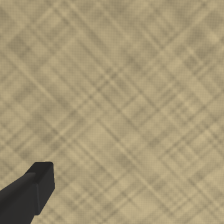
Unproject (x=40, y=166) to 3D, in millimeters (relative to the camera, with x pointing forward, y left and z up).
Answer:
(157, 31, -24)

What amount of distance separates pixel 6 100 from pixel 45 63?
0.035 meters

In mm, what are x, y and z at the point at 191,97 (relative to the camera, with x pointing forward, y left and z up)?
(226, -51, 9)

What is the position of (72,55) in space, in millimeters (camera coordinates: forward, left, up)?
(221, 24, 35)

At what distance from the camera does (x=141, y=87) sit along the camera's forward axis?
22.5 centimetres

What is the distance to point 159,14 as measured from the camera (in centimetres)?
21.3

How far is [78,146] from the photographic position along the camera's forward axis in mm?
237

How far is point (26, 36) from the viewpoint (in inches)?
8.64

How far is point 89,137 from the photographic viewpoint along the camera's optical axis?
235 millimetres

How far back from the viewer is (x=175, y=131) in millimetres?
232

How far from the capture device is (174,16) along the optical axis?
21.3 centimetres

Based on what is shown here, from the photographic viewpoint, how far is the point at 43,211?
25.1 cm

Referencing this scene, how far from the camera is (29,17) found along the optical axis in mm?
216
